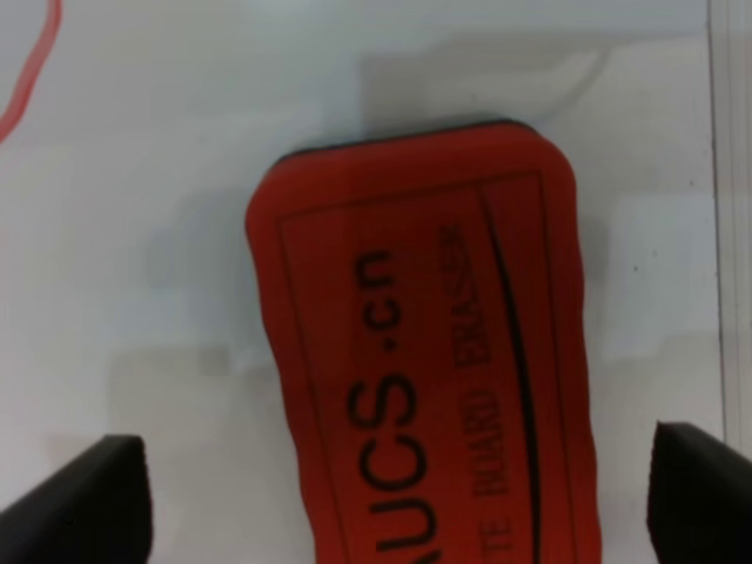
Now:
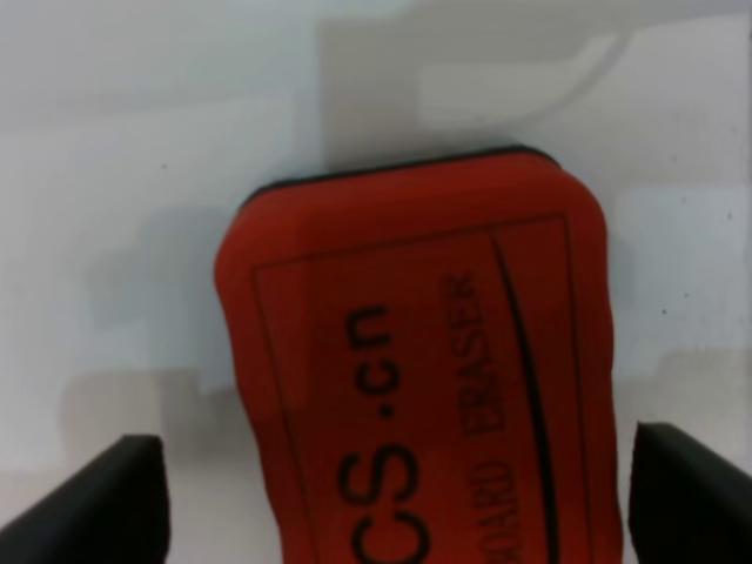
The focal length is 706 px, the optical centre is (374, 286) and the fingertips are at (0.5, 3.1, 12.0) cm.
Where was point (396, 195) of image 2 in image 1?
[400, 160]
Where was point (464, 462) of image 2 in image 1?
[456, 391]
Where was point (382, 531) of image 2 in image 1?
[385, 453]
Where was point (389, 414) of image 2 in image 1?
[392, 347]
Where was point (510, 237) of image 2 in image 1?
[494, 192]
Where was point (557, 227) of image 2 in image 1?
[533, 183]
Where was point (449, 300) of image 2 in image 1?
[443, 246]
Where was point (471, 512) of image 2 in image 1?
[462, 437]
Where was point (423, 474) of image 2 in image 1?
[421, 401]
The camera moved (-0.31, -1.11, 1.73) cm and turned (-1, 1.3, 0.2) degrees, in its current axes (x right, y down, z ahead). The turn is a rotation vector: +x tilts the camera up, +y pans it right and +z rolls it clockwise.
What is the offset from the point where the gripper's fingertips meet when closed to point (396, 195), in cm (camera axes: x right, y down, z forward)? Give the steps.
Same point in image 1: (400, 160)
Lens distortion: small
Corrected for the turn = (400, 160) rotated by (1, -1.3, -0.2) degrees = (384, 147)
Parallax in y = 147 - 195 = -48 px
Pixels from centre = 147 - 286 = -139 px
Depth = (focal length * move down - pixels from centre * move ahead) / parallax = (706 * (-1.11) - (-139) * 1.73) / (-48) = (-783.66 - (-240.47)) / (-48) = -543.19 / (-48) = 11.3 cm
Right of the camera = (x - centre x) * depth / focal length = (396 - 374) * 11.3 / 706 = 0.4 cm
Down from the camera = (y - centre y) * depth / focal length = (195 - 286) * 11.3 / 706 = -1.5 cm
Offset = (right, down, depth) - fingertips = (0.4, -1.5, 11.3) - (0.5, 3.1, 12.0) = (-0.1, -4.6, -0.7) cm
Would the fingertips close on that exact spot? no
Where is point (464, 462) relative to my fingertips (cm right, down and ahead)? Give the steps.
Same point in image 1: (456, 391)
Lens distortion: small
Corrected for the turn = (456, 391) rotated by (1, -1.3, -0.2) degrees = (440, 378)
Parallax in y = 378 - 462 = -84 px
Pixels from centre = 378 - 286 = 92 px
Depth = (focal length * move down - pixels from centre * move ahead) / parallax = (706 * (-1.11) - 92 * 1.73) / (-84) = (-783.66 - 159.16) / (-84) = -942.82 / (-84) = 11.2 cm
Right of the camera = (x - centre x) * depth / focal length = (464 - 374) * 11.2 / 706 = 1.4 cm
Down from the camera = (y - centre y) * depth / focal length = (462 - 286) * 11.2 / 706 = 2.8 cm
Offset = (right, down, depth) - fingertips = (1.4, 2.8, 11.2) - (0.5, 3.1, 12.0) = (0.9, -0.3, -0.8) cm
Would the fingertips close on that exact spot? yes
